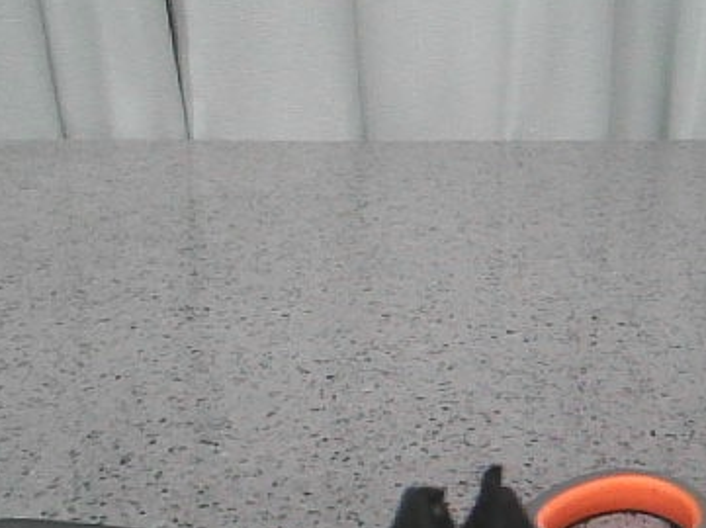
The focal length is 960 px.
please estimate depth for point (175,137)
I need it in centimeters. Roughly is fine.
60 centimeters
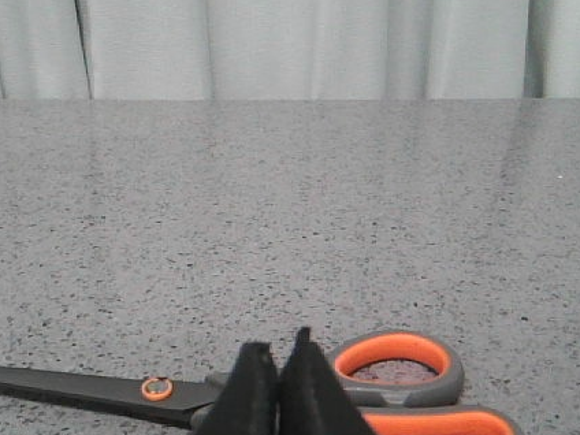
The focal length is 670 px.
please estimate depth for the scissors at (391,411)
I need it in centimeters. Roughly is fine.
23 centimeters
